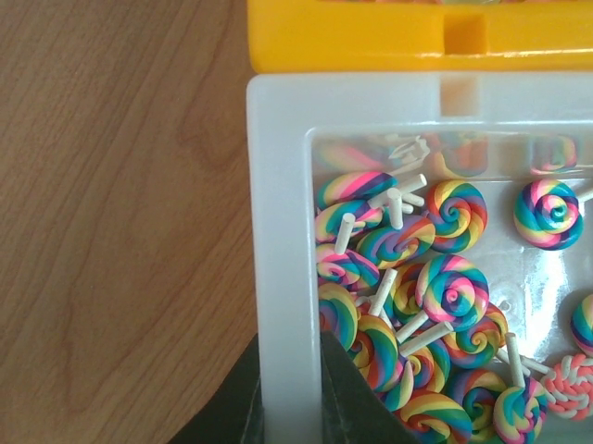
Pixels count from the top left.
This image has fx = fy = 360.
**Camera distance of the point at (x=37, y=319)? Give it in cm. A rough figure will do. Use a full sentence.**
The depth of the point at (x=37, y=319) is 13cm.

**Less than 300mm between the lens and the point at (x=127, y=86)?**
Yep.

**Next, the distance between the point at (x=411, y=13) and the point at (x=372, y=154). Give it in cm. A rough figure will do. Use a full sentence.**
The point at (x=372, y=154) lies at a distance from the point at (x=411, y=13) of about 3cm.

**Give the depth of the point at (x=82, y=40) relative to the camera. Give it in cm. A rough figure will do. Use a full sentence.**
From the lens, the point at (x=82, y=40) is about 13cm away.

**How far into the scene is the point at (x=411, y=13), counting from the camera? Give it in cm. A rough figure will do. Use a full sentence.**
From the viewpoint of this photo, the point at (x=411, y=13) is 6cm away.

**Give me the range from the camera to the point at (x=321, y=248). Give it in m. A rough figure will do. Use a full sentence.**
The estimated depth of the point at (x=321, y=248) from the camera is 0.11m.

